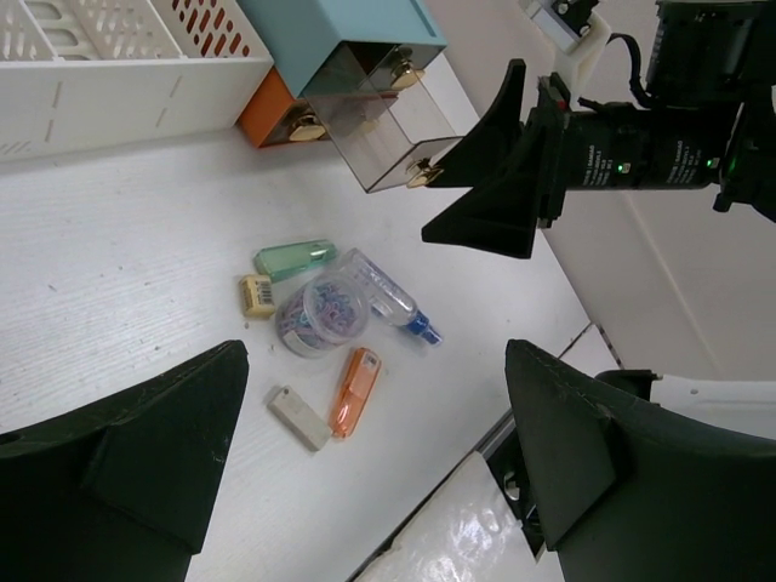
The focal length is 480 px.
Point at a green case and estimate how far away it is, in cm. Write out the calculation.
Pixel: (295, 257)
Opposite edges: (290, 244), (301, 272)
Size in the image = sqrt((301 - 290)^2 + (272 - 244)^2) = 30 px
Real size ≈ 2.7 cm
Distance from the camera = focal length * real size / size in the image = 480 * 2.7 / 30 = 43.2 cm
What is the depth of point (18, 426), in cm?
26.4
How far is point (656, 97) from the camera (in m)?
0.309
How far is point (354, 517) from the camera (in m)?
0.378
